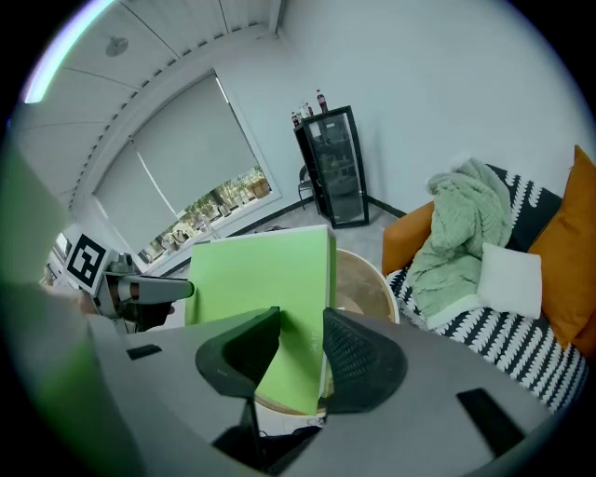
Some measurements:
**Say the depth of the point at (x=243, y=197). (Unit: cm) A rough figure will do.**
223 cm

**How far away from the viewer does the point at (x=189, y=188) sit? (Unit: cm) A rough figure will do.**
189 cm

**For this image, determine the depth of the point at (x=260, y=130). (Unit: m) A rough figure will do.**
1.66 m

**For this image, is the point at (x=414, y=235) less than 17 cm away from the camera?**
no

